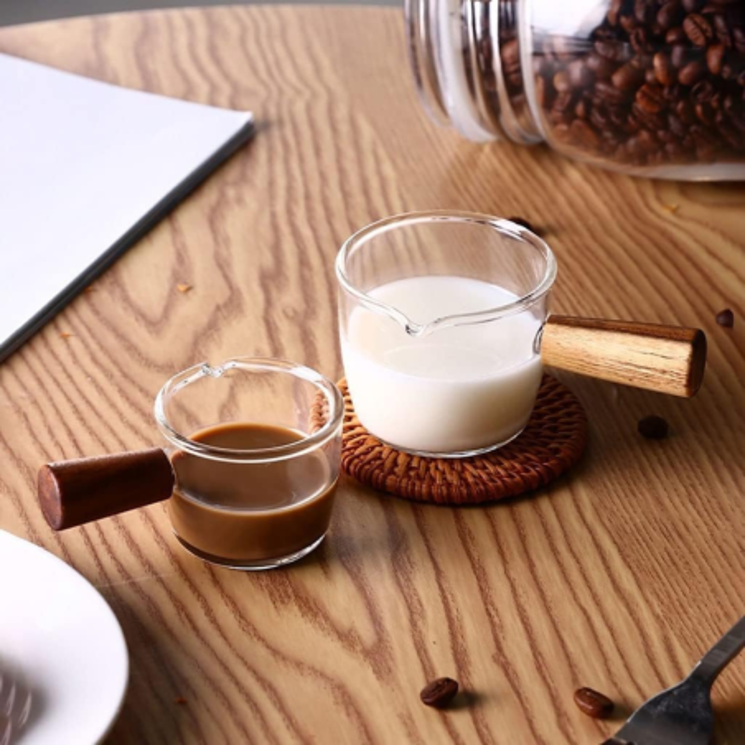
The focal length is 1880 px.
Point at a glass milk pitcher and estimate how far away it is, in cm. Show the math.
Pixel: (478, 332)
Edges: (340, 312), (702, 368)
Span in pixels = √((702 − 340)² + (368 − 312)²) = 366 px
True span ≈ 11.7 cm
Distance = focal length × true span / span in pixels = 1880 × 11.7 / 366 = 60.1 cm
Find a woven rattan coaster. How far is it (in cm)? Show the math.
Pixel: (477, 472)
Edges: (348, 472), (585, 442)
Span in pixels = √((585 − 348)² + (472 − 442)²) = 239 px
True span ≈ 7.7 cm
Distance = focal length × true span / span in pixels = 1880 × 7.7 / 239 = 60.6 cm
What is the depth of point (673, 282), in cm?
71.4
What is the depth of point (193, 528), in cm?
56.5
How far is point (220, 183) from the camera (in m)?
0.79
